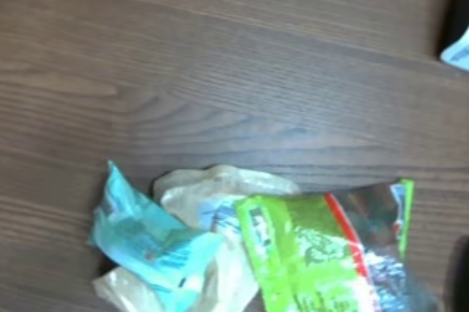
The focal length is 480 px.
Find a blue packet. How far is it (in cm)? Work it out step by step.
Position in the image: (162, 249)
Edge pixels: (96, 209), (202, 281)
Size in pixels = √((202 − 96)² + (281 − 209)²) = 128 px
True size ≈ 10.3 cm
Distance from the camera = focal length × true size / size in pixels = 480 × 10.3 / 128 = 38.6 cm
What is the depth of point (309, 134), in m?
0.468
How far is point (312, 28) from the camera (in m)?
0.485
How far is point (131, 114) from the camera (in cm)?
45.9
